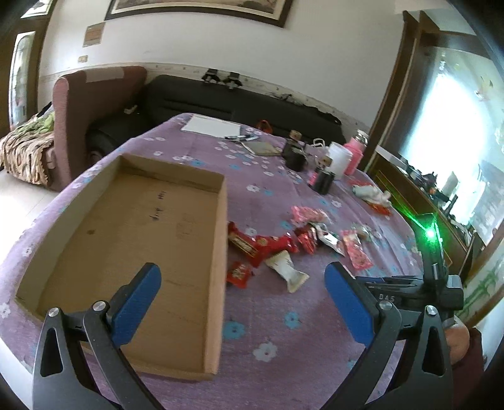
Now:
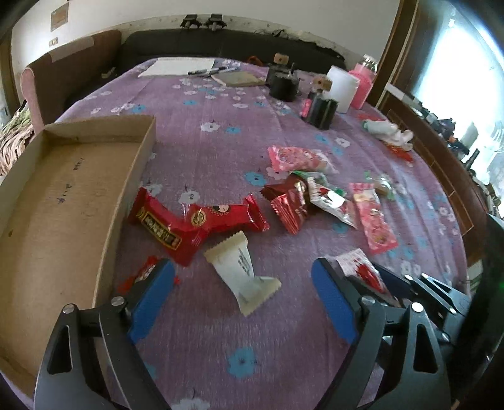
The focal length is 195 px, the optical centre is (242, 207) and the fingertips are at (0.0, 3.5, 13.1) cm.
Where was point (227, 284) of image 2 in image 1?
[282, 275]
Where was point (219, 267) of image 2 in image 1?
[276, 267]
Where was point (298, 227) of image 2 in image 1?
[313, 251]
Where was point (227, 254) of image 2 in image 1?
[280, 260]
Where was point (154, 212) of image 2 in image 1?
[239, 235]
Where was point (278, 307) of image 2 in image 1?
[306, 291]
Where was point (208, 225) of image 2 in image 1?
[268, 246]
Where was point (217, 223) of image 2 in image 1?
[273, 245]
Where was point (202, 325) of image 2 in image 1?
[268, 298]
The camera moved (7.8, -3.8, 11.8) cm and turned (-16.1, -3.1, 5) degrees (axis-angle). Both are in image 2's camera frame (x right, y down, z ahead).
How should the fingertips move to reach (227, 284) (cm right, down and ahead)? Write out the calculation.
Match in image 1: (282, 275)
Lens distortion: small
Corrected for the turn = (282, 275) rotated by (16.1, 3.1, -5) degrees = (294, 214)
Disparity in y = 214 - 284 = -70 px
Pixels from centre = 214 - 207 = 7 px
Depth = (focal length · move down - pixels from centre · move ahead) / disparity = (195 · (-3.8) - 7 · 11.8) / (-70) = (-741 - 82.6) / (-70) = -823.6 / (-70) = 11.8 cm
Right of the camera ≈ -1.0 cm
Down from the camera ≈ 5.0 cm
From the fingertips = (right, down, depth) - fingertips = (-1.0, 5.0, 11.8) - (0.0, 3.5, 13.1) = (-1.0, 1.5, -1.3) cm
Would the fingertips close on that exact spot? maybe
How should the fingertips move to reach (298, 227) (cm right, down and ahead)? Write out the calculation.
Match in image 1: (313, 251)
Lens distortion: too large to triangulate
Depth ≈ 16.0 cm
Right of the camera = (x - centre x) · depth / focal length = (298 - 242) · 16.0 / 195 = 4.6 cm
Down from the camera = (y - centre y) · depth / focal length = (227 - 207) · 16.0 / 195 = 1.6 cm
From the fingertips = (right, down, depth) - fingertips = (4.6, 1.6, 16.0) - (0.0, 3.5, 13.1) = (4.6, -1.9, 2.9) cm
Would the fingertips close on that exact spot? no
